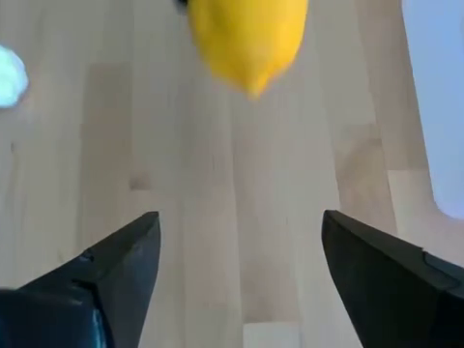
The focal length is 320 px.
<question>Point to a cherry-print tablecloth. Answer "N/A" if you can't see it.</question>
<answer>N/A</answer>
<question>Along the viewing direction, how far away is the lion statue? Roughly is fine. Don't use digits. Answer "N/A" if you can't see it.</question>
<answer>N/A</answer>
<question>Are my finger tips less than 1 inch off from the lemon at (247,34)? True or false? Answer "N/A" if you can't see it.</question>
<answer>False</answer>
